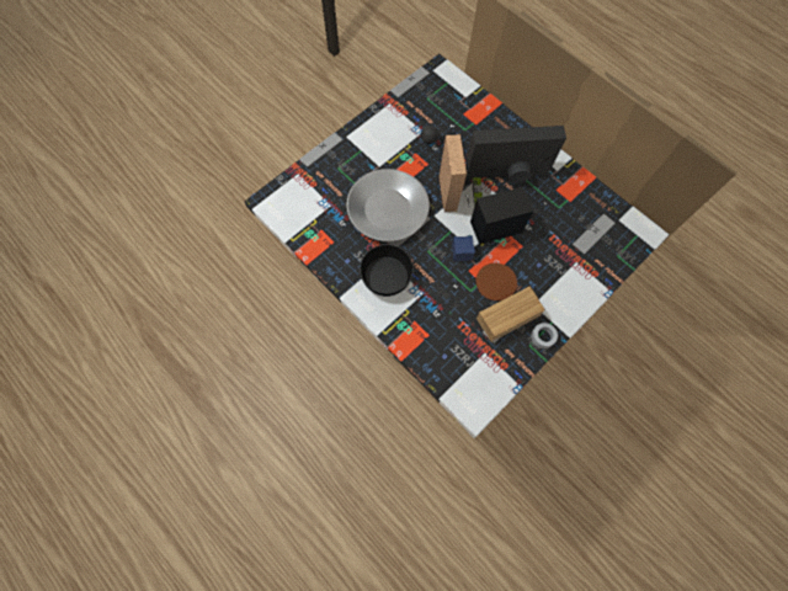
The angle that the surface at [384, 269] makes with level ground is 0°.
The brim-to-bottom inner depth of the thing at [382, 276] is 4 centimetres.
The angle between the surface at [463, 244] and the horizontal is 0°.
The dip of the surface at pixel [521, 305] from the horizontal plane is 0°.
